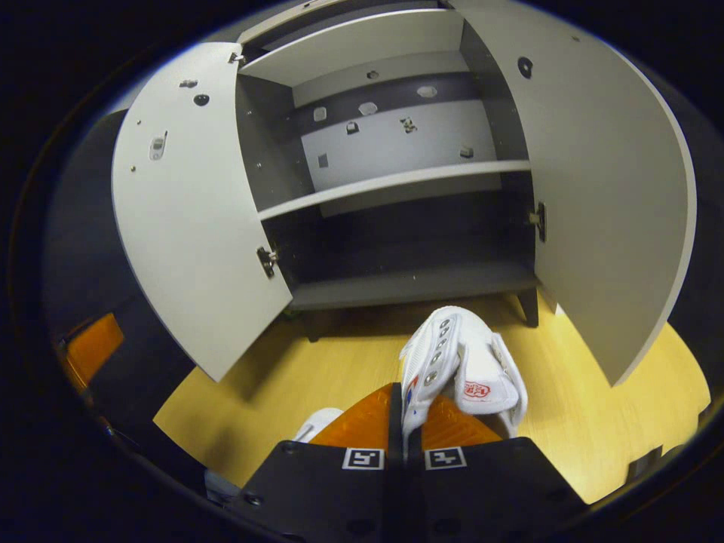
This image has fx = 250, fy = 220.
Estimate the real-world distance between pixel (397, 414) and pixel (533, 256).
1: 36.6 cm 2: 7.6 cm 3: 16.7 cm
1: 36.6 cm
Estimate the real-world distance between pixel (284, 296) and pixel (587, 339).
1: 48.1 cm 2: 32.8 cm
1: 48.1 cm
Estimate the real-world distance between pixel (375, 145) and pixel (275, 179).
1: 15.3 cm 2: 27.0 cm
2: 27.0 cm
